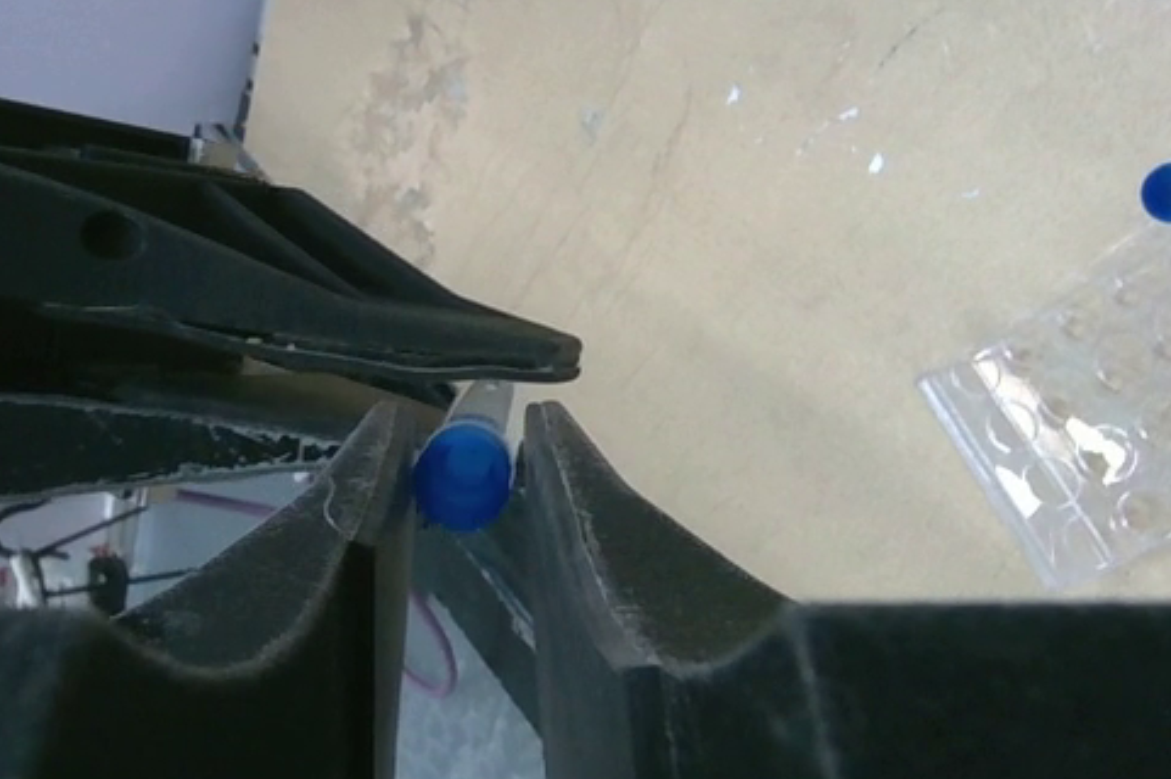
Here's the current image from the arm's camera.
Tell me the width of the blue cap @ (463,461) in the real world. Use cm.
My estimate is 1.1 cm.
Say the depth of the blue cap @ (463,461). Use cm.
It's roughly 12.4 cm from the lens.
